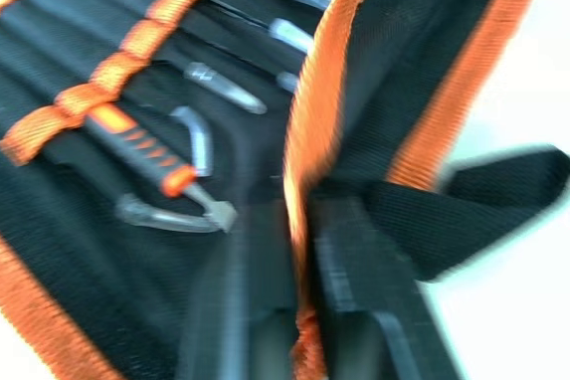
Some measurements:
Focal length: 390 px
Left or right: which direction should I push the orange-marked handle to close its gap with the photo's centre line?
Right

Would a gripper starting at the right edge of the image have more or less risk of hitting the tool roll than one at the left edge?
Less

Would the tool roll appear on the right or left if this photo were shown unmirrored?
Left

